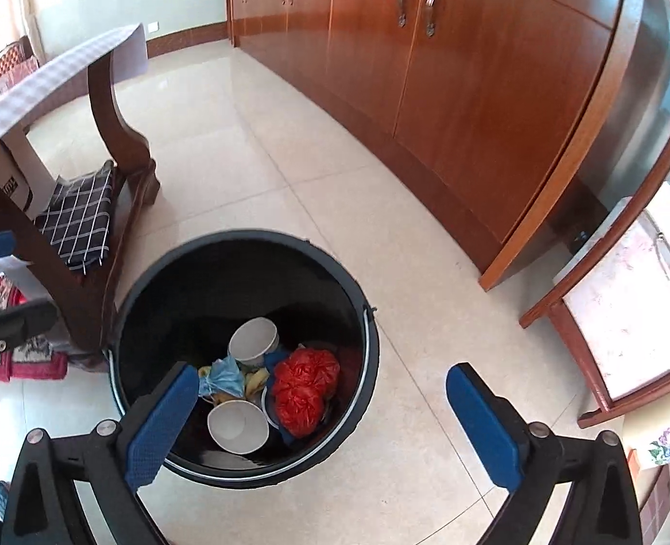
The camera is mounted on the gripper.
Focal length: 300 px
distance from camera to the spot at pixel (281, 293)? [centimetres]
36.4 cm
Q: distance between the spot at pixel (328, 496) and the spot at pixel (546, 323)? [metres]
0.576 m
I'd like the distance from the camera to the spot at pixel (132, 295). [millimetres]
242 mm
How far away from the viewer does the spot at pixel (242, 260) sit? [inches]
12.4 in
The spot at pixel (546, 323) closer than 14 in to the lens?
No
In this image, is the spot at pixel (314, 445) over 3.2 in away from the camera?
Yes
